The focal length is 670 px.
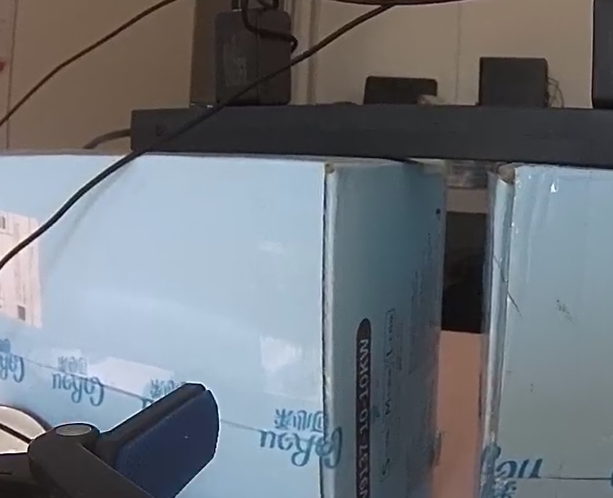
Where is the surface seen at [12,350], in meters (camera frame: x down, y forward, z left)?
(0.073, 0.445, 0.214)

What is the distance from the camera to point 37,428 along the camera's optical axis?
0.427m

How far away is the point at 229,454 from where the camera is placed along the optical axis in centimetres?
35.4

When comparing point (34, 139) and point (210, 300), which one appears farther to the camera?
point (34, 139)

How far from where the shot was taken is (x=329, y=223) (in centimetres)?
30.5

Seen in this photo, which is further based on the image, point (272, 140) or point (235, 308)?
point (272, 140)

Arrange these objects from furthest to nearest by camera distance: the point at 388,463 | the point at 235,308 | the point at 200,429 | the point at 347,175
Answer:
the point at 388,463 → the point at 235,308 → the point at 347,175 → the point at 200,429

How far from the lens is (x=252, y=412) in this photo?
0.341m

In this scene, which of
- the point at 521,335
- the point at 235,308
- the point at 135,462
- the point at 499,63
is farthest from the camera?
the point at 499,63

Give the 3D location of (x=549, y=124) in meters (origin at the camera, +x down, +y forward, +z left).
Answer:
(-0.064, 0.319, -0.122)

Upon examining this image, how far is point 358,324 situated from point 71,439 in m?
0.245

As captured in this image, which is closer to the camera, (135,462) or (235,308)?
(135,462)

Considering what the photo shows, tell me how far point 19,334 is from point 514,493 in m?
0.339

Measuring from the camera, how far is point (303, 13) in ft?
13.223

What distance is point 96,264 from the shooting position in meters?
0.385

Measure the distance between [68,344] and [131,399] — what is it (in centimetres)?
6.0

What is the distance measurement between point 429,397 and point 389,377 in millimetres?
92

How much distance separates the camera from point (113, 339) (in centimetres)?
38.7

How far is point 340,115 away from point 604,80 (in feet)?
0.495

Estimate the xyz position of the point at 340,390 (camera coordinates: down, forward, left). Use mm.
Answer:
(70, 326, -16)

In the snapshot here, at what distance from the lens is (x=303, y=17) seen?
4028mm

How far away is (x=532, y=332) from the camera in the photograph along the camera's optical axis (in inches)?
10.58

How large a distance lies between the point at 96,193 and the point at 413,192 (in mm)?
187
